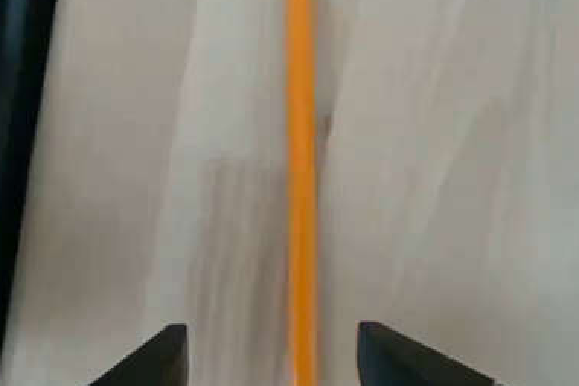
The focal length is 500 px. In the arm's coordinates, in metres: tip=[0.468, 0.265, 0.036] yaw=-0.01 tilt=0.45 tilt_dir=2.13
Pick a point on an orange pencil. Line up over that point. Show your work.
Orange pencil: pixel (302, 218)
Going straight down, the gripper lands at: (297, 329)
Error right in the image ≈ 0.002 m
Error up in the image ≈ 0.032 m
Image right, in the arm's axes = (cos(yaw), sin(yaw)) = (cos(-0.01), sin(-0.01)) = (1.000, -0.010)
Image up, in the arm's axes = (-sin(yaw), cos(yaw)) = (0.010, 1.000)
Move = error right · image right + error up · image up = 0.002 · (1.000, -0.010) + 0.032 · (0.010, 1.000) = (0.002, 0.032) m
New position = tip + move = (0.468, 0.265) + (0.002, 0.032) = (0.470, 0.297) m
Length of the move = √(0.002² + 0.032²) = 0.032 m
Lined up to begin with (within 0.02 m)? 0.032 ≥ 0.02, so no
